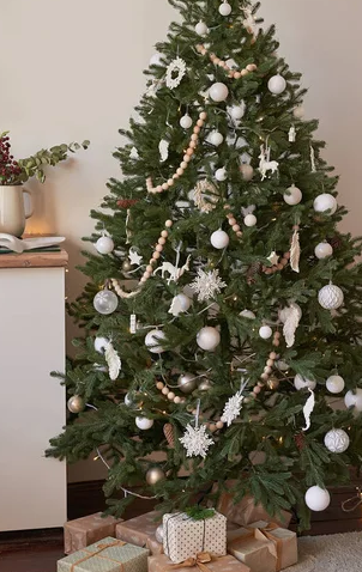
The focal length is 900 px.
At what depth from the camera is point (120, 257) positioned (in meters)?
2.89

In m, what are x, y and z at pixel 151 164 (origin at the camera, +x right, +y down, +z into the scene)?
(-0.09, -0.37, 2.74)

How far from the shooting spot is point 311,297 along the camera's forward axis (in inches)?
106

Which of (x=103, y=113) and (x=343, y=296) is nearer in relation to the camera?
(x=343, y=296)

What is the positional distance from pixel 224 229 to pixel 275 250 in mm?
170

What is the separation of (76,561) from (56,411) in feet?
1.71

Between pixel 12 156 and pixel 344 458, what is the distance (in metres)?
1.49

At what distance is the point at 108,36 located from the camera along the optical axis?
3201 mm

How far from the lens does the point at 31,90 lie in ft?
10.4

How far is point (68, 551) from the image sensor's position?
279cm

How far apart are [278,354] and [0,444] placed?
93cm

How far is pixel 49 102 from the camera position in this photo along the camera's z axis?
319 centimetres

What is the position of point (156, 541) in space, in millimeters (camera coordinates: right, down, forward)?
(-72, 756, 2670)

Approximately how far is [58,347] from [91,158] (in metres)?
0.77

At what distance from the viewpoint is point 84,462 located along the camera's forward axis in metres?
3.36

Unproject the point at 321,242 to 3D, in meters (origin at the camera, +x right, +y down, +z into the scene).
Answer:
(0.43, -0.13, 2.73)

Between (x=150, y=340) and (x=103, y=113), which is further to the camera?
(x=103, y=113)

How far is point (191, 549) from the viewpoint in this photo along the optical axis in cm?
254

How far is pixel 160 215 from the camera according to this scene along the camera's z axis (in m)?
2.74

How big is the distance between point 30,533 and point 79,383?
52 cm

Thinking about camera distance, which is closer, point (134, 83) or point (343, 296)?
point (343, 296)
